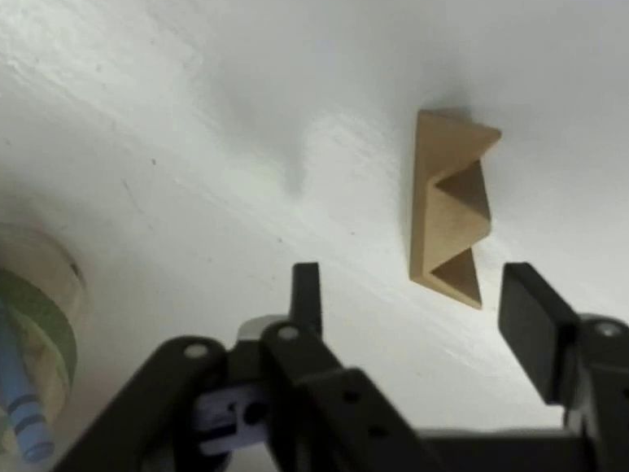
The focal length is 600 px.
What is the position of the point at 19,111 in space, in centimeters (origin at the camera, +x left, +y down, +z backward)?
(9.0, -3.8, -18.0)

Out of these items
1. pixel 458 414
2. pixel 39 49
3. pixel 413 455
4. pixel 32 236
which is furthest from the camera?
pixel 458 414

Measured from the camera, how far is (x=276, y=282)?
0.713 ft

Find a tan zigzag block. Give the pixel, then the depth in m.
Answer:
(445,207), 0.185 m

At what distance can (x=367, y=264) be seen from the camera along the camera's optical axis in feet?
0.707

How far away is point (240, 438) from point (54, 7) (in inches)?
5.04

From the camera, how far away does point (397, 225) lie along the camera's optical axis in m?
0.208

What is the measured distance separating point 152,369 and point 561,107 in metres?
0.149

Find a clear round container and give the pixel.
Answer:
[63, 268]

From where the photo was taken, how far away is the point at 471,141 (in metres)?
0.181

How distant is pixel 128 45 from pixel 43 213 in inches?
2.58

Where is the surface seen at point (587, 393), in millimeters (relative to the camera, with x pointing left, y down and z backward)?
(-45, 26, -100)

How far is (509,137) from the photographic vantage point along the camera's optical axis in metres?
0.194

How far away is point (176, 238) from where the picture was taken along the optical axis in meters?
0.206

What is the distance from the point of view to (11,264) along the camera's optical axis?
17.7cm

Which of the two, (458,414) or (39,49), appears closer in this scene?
(39,49)

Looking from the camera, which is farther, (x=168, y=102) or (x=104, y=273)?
(x=104, y=273)

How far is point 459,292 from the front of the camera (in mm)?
204

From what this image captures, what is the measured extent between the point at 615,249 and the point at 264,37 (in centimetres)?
14.6
